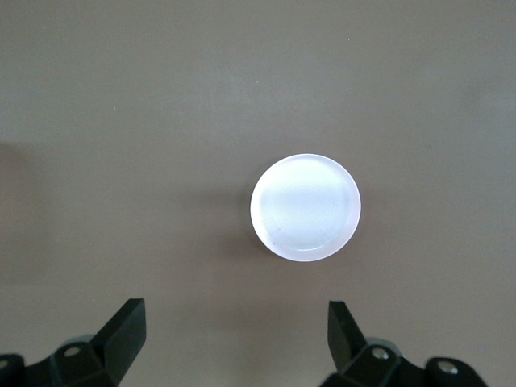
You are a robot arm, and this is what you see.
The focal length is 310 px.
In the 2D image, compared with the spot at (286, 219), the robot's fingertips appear lower.
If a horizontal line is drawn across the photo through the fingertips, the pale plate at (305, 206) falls above it.
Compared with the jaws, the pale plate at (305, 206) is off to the right.
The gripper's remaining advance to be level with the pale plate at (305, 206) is 0.38 m.
